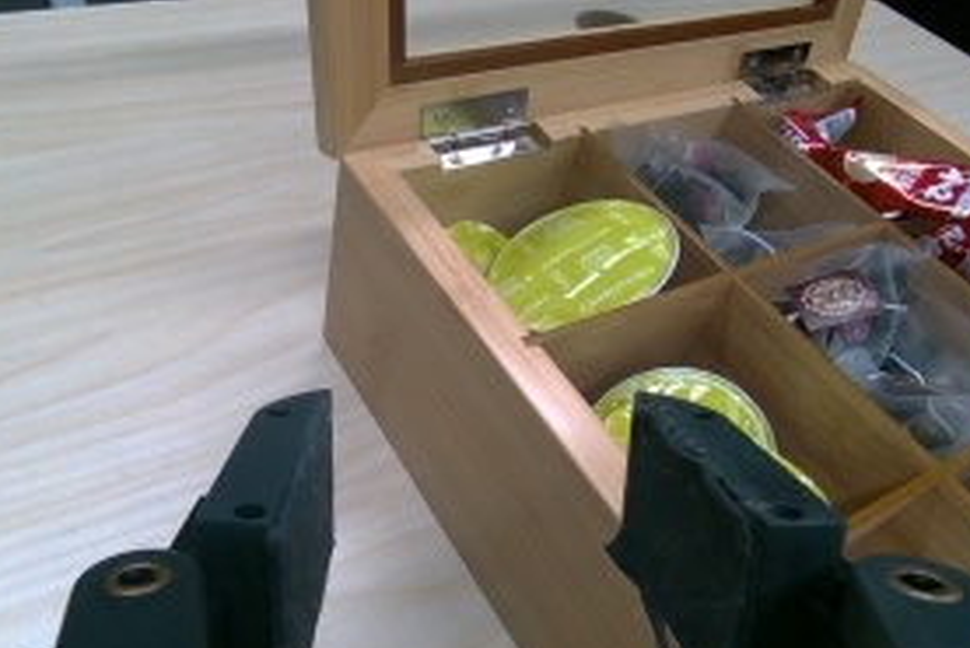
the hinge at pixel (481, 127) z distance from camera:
23.0 cm.
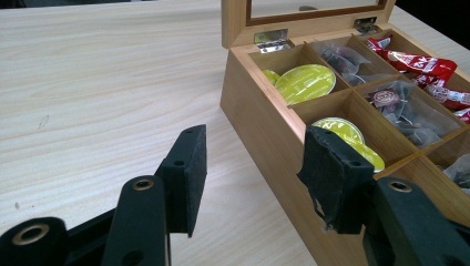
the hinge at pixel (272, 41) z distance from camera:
23.0 cm.
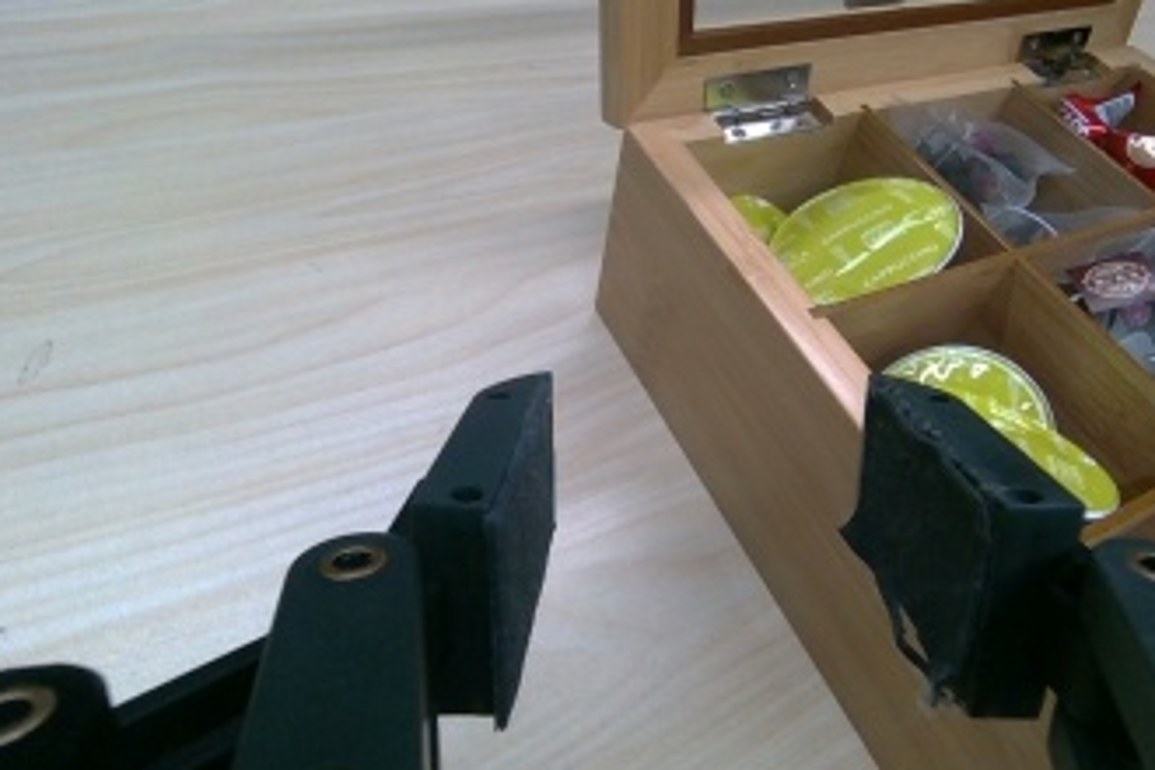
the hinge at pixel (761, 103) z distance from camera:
22.9 cm.
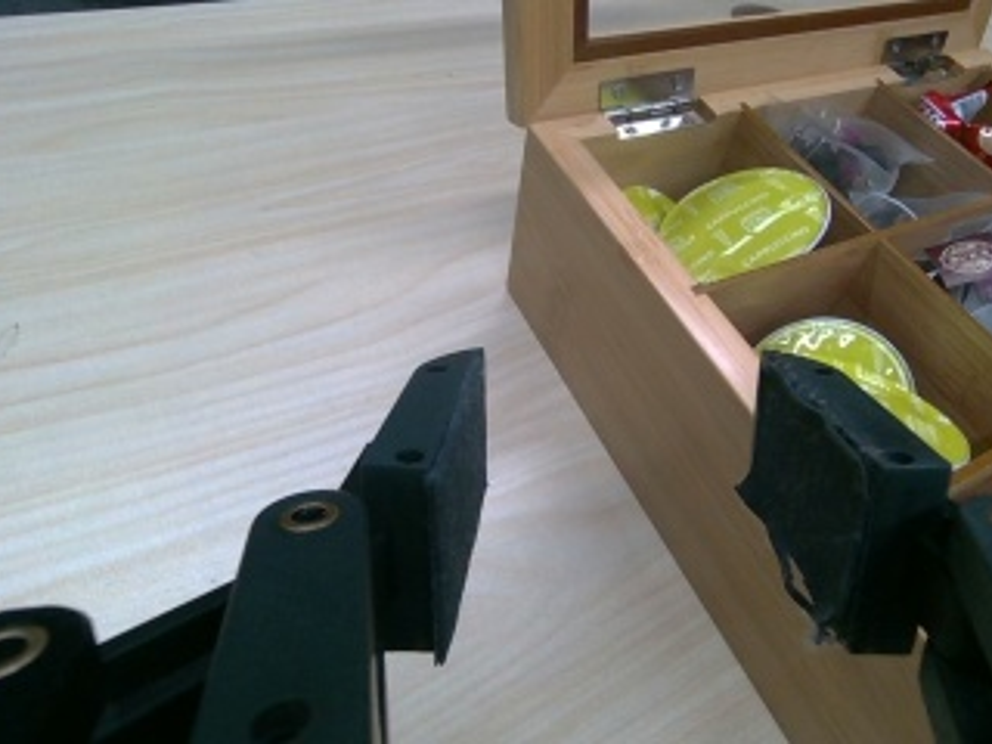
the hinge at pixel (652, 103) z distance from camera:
22.7 cm.
